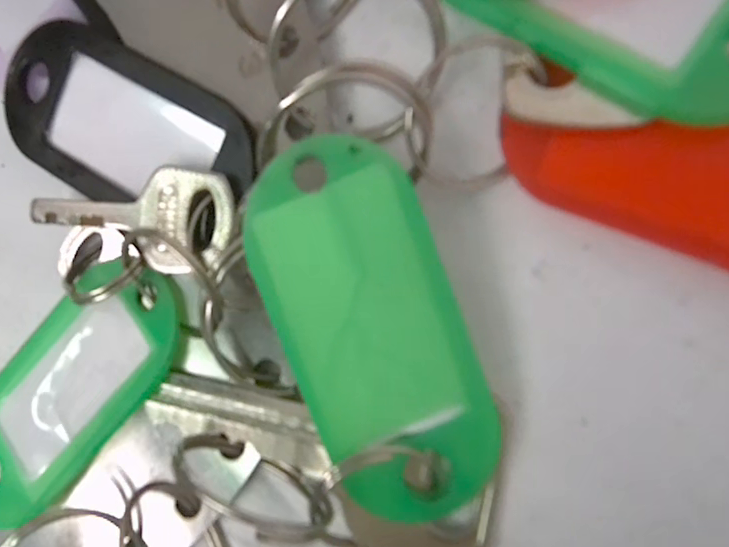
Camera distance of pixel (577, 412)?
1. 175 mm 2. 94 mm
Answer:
2. 94 mm
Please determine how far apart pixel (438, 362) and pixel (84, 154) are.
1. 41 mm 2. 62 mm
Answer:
2. 62 mm
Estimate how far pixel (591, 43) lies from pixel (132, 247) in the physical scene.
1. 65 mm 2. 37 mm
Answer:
1. 65 mm
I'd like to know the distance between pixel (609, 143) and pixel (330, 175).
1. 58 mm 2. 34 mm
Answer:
2. 34 mm
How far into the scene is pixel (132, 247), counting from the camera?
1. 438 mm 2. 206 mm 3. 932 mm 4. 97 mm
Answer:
4. 97 mm
